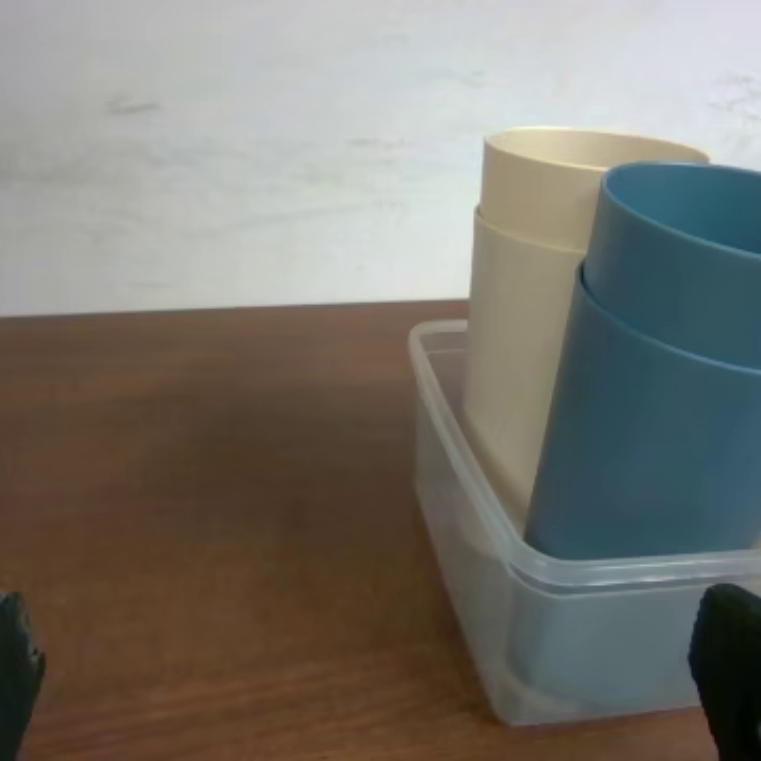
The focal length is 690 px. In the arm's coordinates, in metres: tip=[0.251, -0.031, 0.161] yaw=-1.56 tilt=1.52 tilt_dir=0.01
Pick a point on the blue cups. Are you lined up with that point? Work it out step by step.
Blue cups: pixel (709, 381)
Spot straight below the gripper: below the picture
Gap right in the picture ~ 0.091 m
Gap up in the picture ~ 0.095 m
Picture right, in the arm's axes = (cos(yaw), sin(yaw)) = (cos(-1.56), sin(-1.56)) = (0.011, -1.000)
Picture up, in the arm's axes = (-sin(yaw), cos(yaw)) = (1.000, 0.011)
Move = gap right * picture right + gap up * picture up = 0.091 * (0.011, -1.000) + 0.095 * (1.000, 0.011) = (0.096, -0.090) m
Target = tip + move = (0.251, -0.031) + (0.096, -0.090) = (0.347, -0.121) m
Length of the move = sqrt(0.096**2 + (-0.090)**2) = 0.132 m
Lined up (within 0.02 m)? 0.132 >= 0.02, so no
